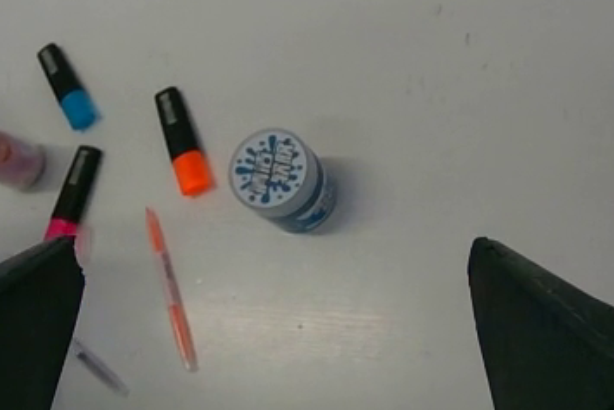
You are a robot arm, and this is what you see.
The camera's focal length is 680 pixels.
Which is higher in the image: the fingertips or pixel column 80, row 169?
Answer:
pixel column 80, row 169
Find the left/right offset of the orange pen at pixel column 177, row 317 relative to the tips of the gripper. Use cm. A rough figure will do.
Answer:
9 cm to the left
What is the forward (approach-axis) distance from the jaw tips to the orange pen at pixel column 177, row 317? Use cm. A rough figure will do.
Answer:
18 cm
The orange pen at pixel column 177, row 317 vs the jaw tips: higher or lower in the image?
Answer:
lower
